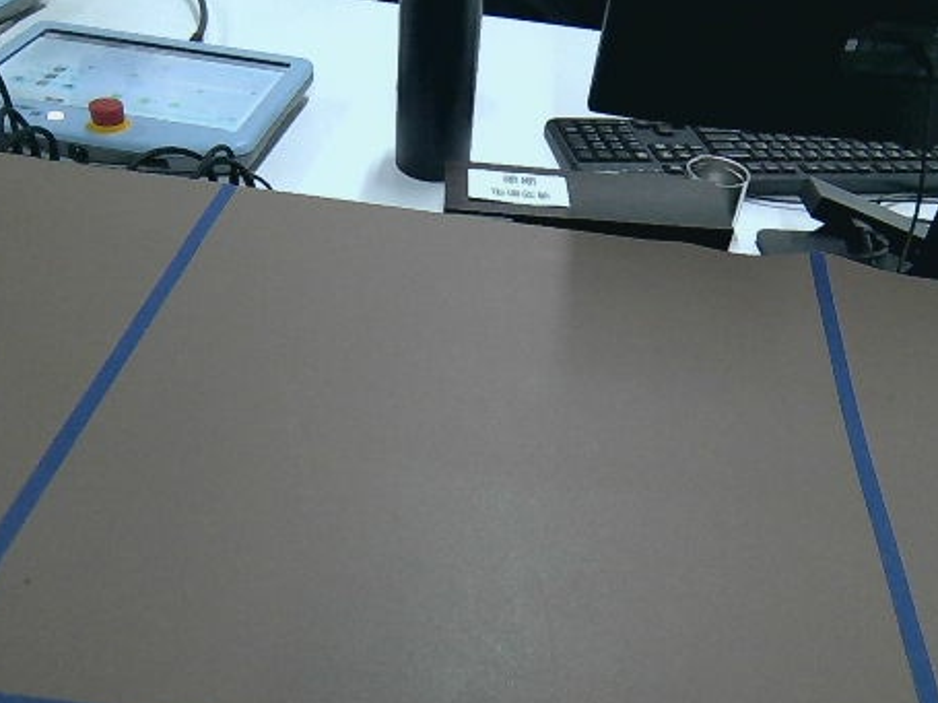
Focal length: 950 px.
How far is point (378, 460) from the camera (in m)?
0.47
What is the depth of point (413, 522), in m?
0.44
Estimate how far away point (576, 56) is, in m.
1.11
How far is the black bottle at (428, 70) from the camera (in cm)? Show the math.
True size ≈ 6.5 cm
Endpoints: (398, 70), (474, 72)
Size in the image = sqrt((474 - 398)^2 + (72 - 70)^2) = 76 px
Depth = focal length * true size / size in the image = 950 * 6.5 / 76 = 81.2 cm
